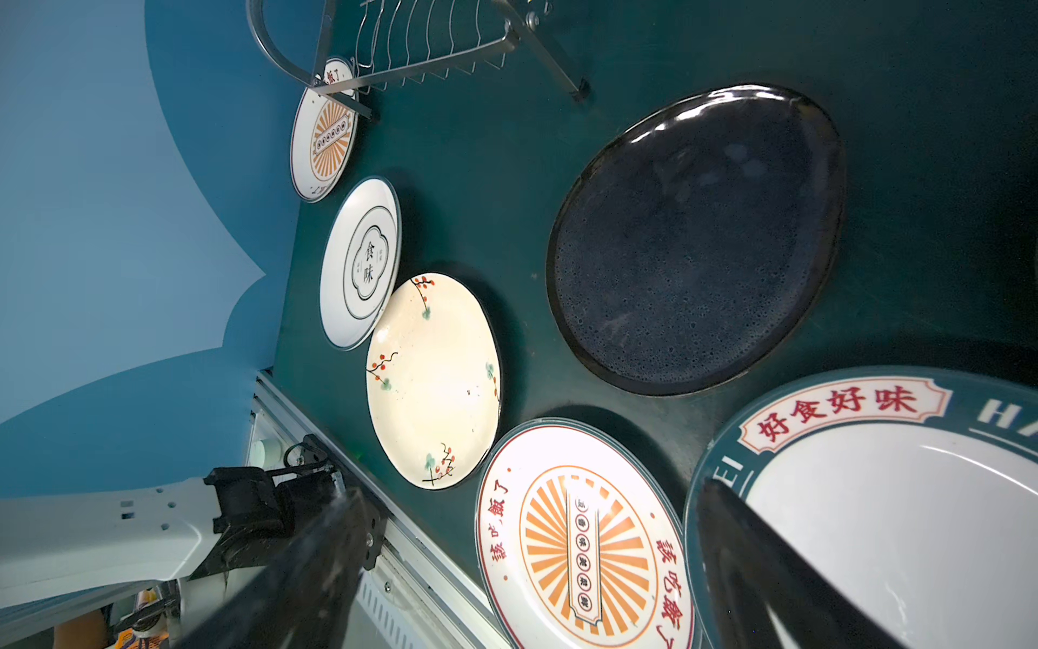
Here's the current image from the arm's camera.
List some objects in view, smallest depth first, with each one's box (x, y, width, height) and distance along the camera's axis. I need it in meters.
1. dark blue plate: [546, 85, 300, 310], 0.234 m
2. white plate with orange sunburst: [475, 418, 223, 231], 0.271 m
3. cream floral plate: [365, 273, 137, 216], 0.374 m
4. white plate with green rim: [319, 176, 82, 174], 0.468 m
5. white plate with orange sunburst: [290, 58, 67, 145], 0.562 m

